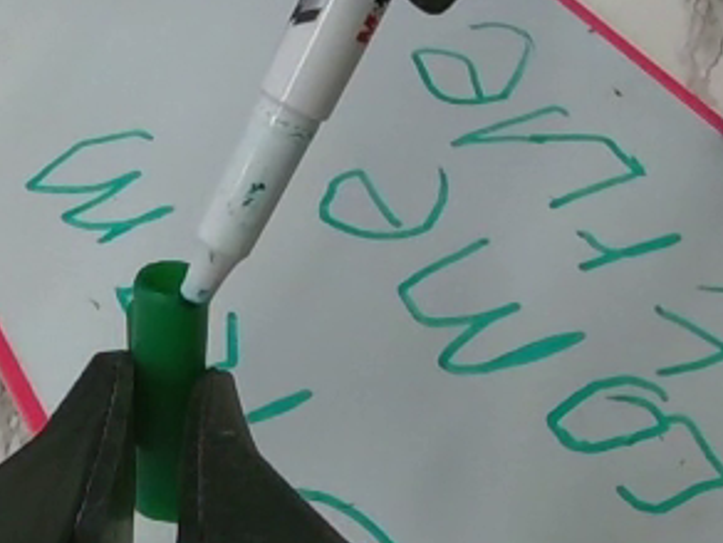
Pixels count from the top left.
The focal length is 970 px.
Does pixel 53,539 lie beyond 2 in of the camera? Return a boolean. true
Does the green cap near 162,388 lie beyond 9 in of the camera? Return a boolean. false
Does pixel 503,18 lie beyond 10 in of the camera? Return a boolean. true
